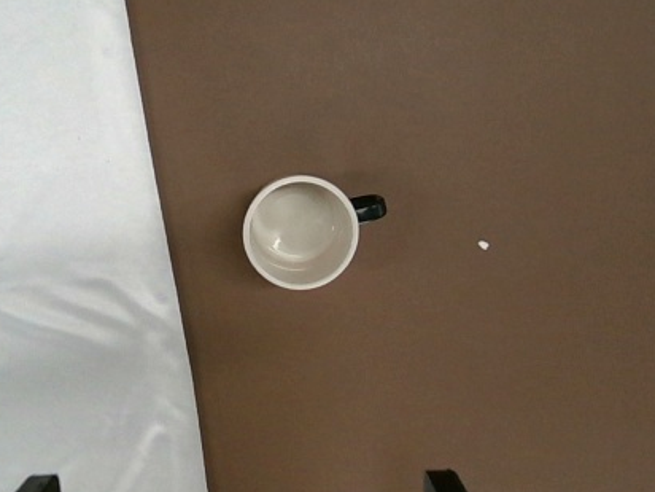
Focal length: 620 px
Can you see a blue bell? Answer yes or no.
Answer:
no
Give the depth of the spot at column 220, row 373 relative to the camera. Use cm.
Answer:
60.7
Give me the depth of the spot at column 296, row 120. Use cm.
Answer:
57.2
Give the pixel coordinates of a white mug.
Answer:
column 301, row 231
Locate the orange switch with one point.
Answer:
not in this picture
